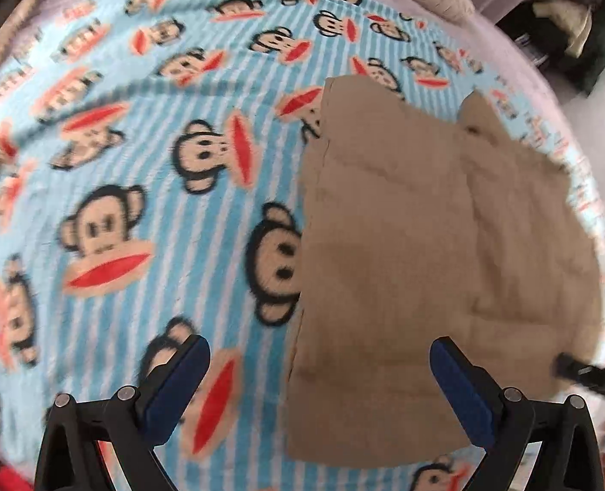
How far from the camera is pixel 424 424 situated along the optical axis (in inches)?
5.19

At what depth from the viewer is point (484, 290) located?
0.170 meters

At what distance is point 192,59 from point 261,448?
1.065ft

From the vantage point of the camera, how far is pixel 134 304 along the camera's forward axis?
13.6 cm

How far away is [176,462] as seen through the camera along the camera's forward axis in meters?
0.101

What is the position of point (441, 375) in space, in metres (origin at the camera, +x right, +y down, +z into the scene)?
(0.053, 0.050, 0.083)

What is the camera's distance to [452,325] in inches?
6.19

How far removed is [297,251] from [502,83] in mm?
653

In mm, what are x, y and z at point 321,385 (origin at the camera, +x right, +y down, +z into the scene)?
(11, 83, 140)

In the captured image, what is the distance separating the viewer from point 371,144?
19.5 cm

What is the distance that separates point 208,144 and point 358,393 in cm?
19.8

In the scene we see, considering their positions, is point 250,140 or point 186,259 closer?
point 186,259

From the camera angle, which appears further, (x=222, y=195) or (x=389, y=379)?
(x=222, y=195)

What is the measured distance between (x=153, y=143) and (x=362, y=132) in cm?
16.4

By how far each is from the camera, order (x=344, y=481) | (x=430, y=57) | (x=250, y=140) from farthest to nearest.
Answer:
(x=430, y=57) → (x=250, y=140) → (x=344, y=481)

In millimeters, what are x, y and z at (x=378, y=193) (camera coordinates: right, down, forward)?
(54, -37, 180)

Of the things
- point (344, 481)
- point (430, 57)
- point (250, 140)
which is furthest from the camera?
point (430, 57)

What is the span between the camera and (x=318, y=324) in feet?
0.493

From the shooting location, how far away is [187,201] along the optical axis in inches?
6.39

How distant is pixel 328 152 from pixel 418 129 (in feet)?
0.319

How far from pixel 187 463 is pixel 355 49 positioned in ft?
1.427

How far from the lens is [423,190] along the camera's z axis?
18.6 centimetres

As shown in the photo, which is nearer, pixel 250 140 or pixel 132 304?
pixel 132 304
